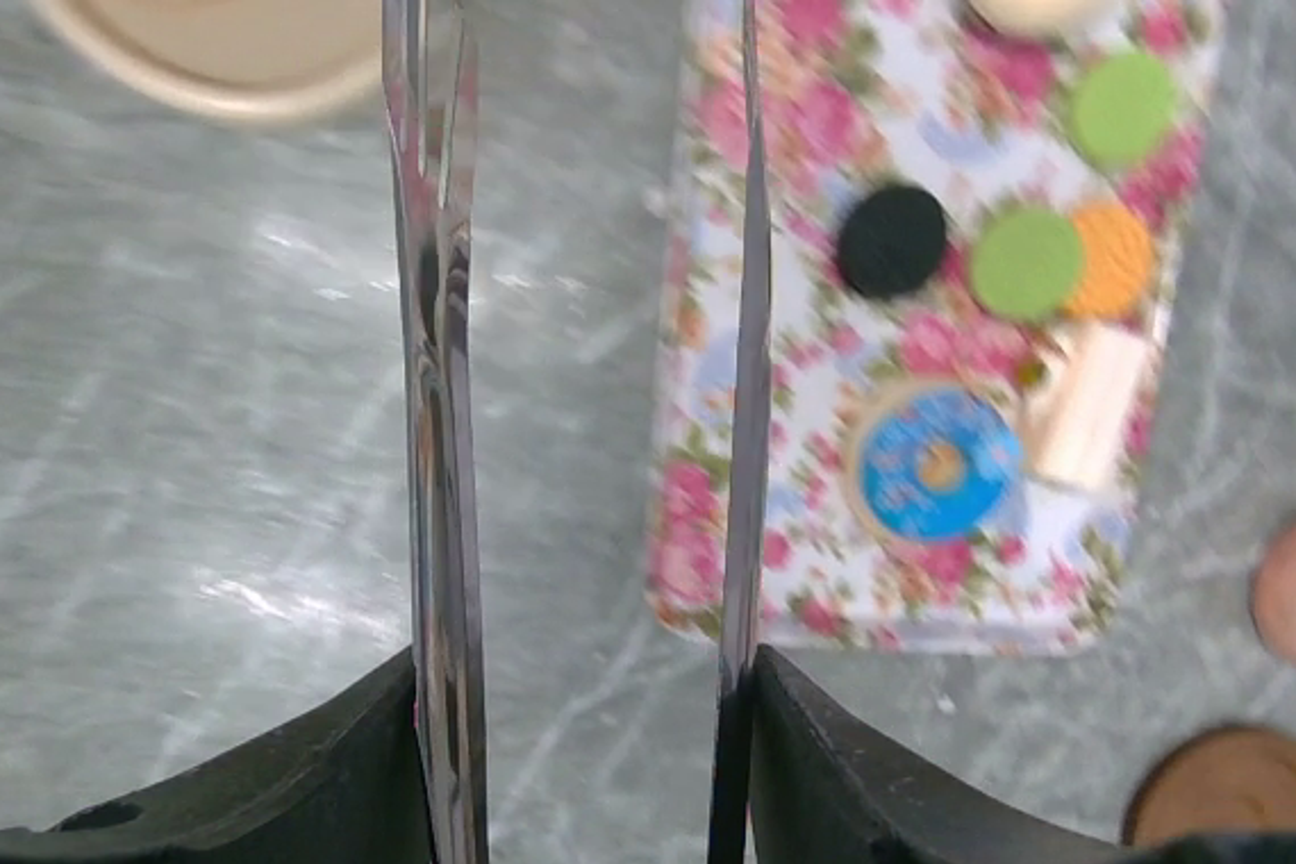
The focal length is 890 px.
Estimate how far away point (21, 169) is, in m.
0.320
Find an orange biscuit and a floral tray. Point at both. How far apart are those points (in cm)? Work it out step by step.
Orange biscuit: at (1119, 248), depth ≈ 36.6 cm
Floral tray: at (881, 89), depth ≈ 35.1 cm
Gap across the image ≈ 11.9 cm
Depth gap = 36.6 - 35.1 = 1.5 cm
Distance = √(gap across the image² + depth gap²) = √(11.9² + 1.5²) = 12.0 cm
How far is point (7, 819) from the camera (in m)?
0.367
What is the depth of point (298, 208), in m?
0.335
